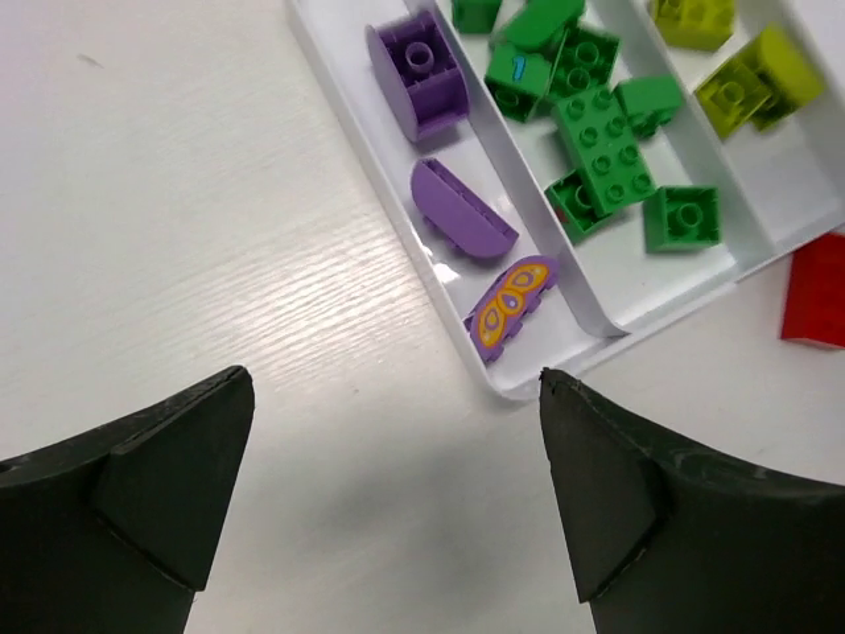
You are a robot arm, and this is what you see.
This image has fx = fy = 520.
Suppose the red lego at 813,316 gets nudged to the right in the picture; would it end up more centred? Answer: No.
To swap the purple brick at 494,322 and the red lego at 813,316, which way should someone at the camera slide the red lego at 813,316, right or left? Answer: Left.
